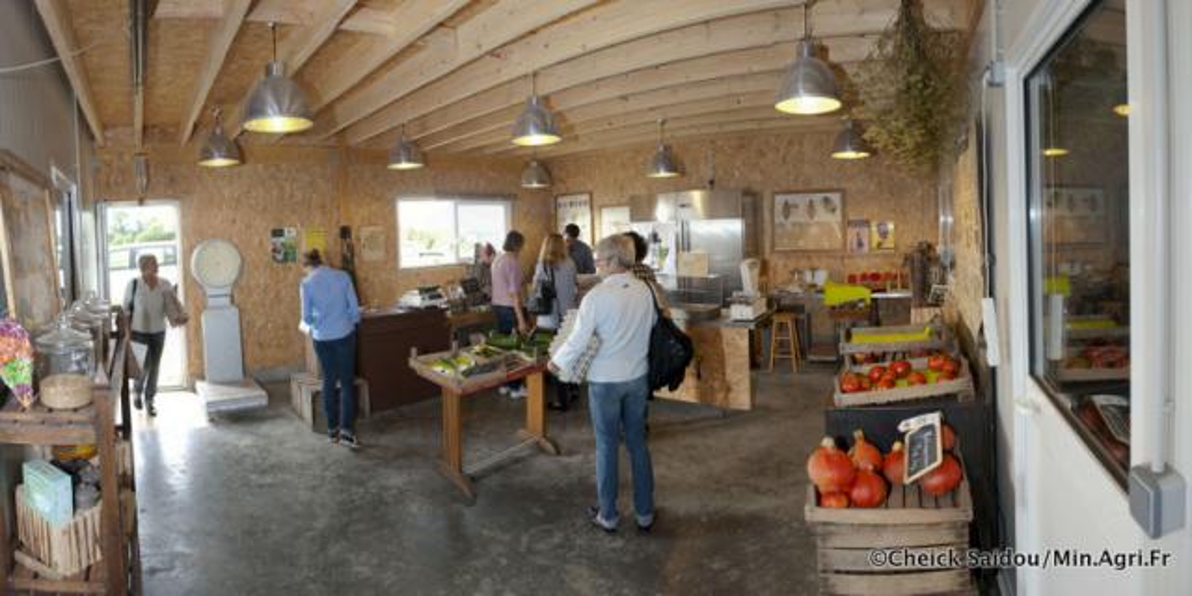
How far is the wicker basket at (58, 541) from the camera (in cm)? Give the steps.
Opposite edges: (16, 487), (100, 560)
Actual size ~ 36.4 cm
Apparent size = sqrt((100 - 16)**2 + (560 - 487)**2) = 111 px
Focal length ~ 760 px
Distance from the camera = focal length * actual size / apparent size = 760 * 36.4 / 111 = 249.2 cm
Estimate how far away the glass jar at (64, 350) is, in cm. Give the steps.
Opposite edges: (62, 316), (62, 373)
Actual size ~ 20.3 cm
Apparent size = 373 - 316 = 57 px
Distance from the camera = focal length * actual size / apparent size = 760 * 20.3 / 57 = 270.7 cm
